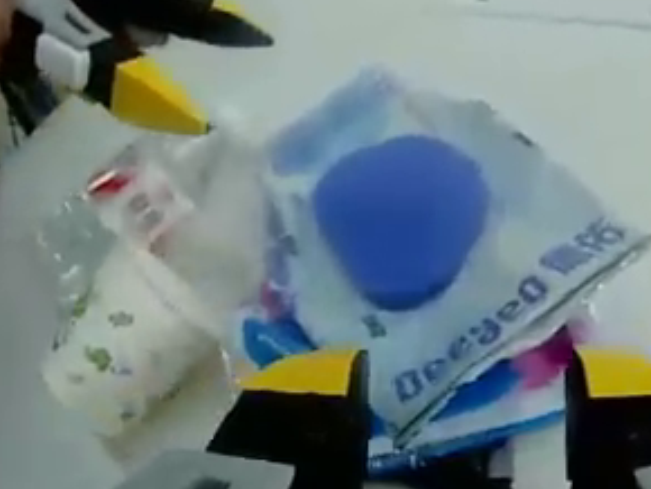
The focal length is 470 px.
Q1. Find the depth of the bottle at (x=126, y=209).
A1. 0.267m

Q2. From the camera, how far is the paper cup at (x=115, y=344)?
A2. 0.190m

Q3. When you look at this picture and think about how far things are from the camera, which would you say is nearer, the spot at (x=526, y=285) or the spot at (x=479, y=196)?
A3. the spot at (x=526, y=285)

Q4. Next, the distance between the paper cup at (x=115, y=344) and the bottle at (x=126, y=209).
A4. 0.102m

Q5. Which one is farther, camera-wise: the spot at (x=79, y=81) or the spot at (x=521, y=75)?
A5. the spot at (x=521, y=75)

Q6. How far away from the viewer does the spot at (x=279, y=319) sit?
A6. 0.200m

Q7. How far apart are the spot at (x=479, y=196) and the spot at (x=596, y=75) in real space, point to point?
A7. 0.152m

